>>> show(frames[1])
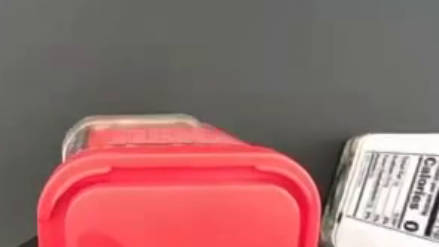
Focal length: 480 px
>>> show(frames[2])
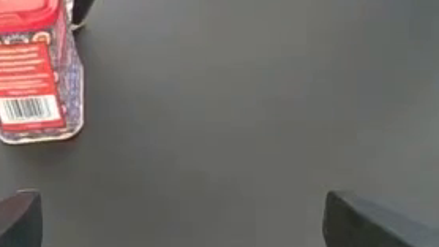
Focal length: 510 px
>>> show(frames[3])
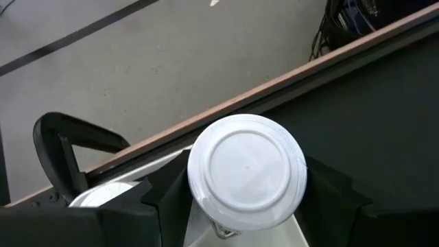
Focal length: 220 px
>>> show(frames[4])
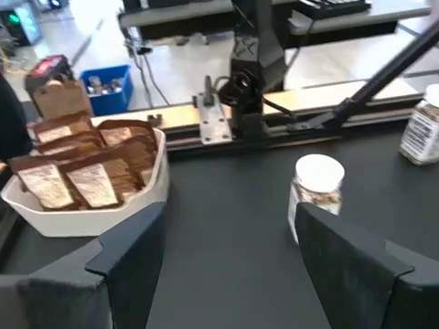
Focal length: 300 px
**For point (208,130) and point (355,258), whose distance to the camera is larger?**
Of point (208,130) and point (355,258), the camera is farther from point (208,130).

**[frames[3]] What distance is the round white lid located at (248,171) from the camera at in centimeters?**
Looking through the camera, the round white lid located at (248,171) is about 8.3 centimetres away.

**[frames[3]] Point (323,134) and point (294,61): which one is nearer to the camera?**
Of the two, point (323,134) and point (294,61), the one nearest the camera is point (323,134).

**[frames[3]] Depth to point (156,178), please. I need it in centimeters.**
From the lens, point (156,178) is about 7.6 centimetres away.

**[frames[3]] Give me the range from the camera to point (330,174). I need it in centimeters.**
Point (330,174) sits 7.8 centimetres from the camera.

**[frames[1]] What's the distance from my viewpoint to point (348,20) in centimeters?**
The depth of point (348,20) is 19.1 centimetres.

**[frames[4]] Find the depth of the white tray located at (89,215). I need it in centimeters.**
Looking through the camera, the white tray located at (89,215) is about 35.8 centimetres away.

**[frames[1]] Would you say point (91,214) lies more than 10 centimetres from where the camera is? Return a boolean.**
false

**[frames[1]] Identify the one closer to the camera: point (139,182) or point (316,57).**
Looking at point (139,182) and point (316,57), what sits nearer the lens is point (139,182).

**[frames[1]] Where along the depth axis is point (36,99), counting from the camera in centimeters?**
The camera is separated from point (36,99) by 15.3 centimetres.

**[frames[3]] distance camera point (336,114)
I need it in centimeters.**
Point (336,114) sits 20.6 centimetres from the camera.

